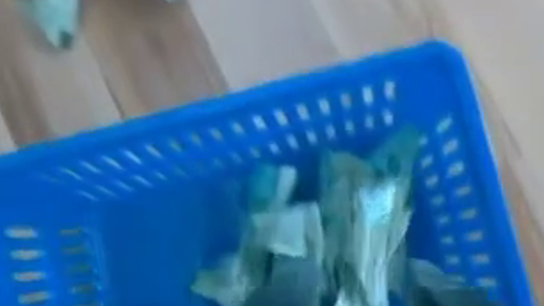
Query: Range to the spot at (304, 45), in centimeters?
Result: Seen from the camera, the spot at (304, 45) lies at a depth of 22.8 centimeters.
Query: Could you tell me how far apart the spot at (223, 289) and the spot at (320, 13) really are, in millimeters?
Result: distance from the spot at (223, 289) to the spot at (320, 13) is roughly 112 millimeters
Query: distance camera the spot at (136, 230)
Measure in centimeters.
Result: The estimated depth of the spot at (136, 230) from the camera is 22.2 centimeters.
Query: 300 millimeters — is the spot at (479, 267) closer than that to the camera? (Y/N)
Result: Y.
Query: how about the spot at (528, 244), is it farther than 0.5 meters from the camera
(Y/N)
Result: N.
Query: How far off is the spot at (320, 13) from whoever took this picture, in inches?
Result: The spot at (320, 13) has a depth from the camera of 9.0 inches.
